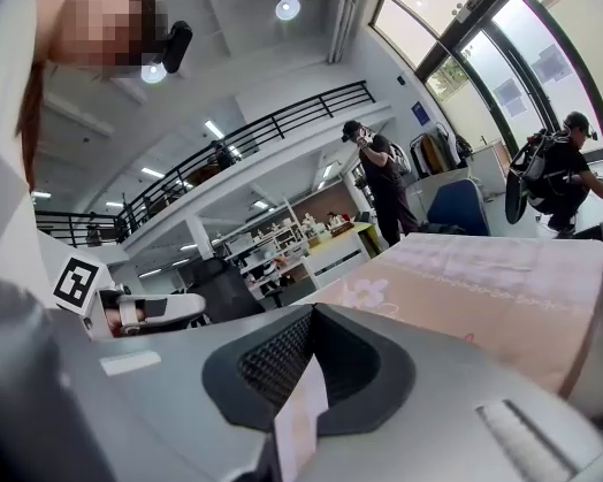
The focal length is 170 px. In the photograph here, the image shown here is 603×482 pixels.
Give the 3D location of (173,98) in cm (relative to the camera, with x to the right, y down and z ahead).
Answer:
(-363.6, -372.8, 322.9)

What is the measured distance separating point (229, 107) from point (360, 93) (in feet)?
12.110

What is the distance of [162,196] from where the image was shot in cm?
375.0

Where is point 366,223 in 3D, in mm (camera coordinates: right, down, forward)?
(657, -167, 1673)

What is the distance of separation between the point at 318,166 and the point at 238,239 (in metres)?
3.173

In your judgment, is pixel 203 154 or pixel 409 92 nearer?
pixel 409 92

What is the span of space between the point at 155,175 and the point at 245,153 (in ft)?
13.868

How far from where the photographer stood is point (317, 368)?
0.340 meters

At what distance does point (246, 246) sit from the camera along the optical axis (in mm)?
3704

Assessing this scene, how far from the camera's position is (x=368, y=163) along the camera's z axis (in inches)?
64.57

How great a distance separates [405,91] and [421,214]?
8.765 feet

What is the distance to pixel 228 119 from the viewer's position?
4.477 m

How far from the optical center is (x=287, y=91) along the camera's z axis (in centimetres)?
346.5

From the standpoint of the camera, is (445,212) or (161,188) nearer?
(445,212)

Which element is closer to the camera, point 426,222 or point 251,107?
point 426,222

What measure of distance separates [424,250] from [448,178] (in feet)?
7.999

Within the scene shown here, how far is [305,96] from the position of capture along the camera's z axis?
3.453 metres

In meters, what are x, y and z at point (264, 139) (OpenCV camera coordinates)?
(-0.903, -2.314, 3.577)

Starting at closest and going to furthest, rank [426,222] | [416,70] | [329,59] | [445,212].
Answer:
[445,212]
[426,222]
[416,70]
[329,59]

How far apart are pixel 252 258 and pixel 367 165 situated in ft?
10.101

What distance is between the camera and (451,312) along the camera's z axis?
10.26 inches

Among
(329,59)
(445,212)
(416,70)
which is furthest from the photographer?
(329,59)

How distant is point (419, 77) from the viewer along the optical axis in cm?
210.0
